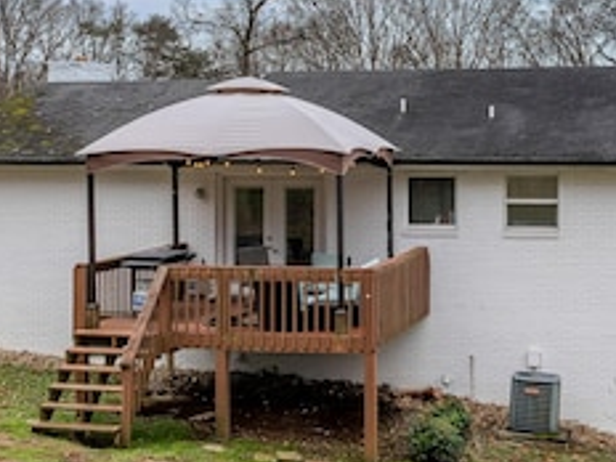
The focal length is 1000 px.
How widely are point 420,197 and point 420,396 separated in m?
2.74

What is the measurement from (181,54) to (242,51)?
395 centimetres

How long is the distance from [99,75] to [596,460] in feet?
40.2

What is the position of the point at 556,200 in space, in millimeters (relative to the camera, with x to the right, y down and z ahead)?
(3394, -419, 13380)

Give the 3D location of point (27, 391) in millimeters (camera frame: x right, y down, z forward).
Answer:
(-3395, 1940, 12888)

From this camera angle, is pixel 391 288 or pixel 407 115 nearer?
pixel 391 288

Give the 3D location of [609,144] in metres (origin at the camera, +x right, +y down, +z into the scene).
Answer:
(4.09, -1.17, 13.17)

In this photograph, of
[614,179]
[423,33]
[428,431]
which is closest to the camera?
[428,431]

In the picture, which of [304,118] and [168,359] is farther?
[168,359]

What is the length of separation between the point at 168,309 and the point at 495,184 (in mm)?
4828

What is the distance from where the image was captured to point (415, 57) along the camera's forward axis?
122 feet

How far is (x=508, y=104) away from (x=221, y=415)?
255 inches

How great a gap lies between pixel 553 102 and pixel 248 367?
5906 millimetres

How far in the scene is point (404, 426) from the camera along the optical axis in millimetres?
12480

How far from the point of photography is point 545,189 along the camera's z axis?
1342cm

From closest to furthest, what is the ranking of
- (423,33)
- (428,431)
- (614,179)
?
(428,431), (614,179), (423,33)

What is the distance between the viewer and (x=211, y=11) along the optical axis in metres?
37.6

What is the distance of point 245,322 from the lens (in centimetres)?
1151

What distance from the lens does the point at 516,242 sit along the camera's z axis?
13549 millimetres

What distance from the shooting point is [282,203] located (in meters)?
14.4

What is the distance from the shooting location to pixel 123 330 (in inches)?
447

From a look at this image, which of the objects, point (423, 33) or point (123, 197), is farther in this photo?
point (423, 33)

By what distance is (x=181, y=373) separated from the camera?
1453 cm
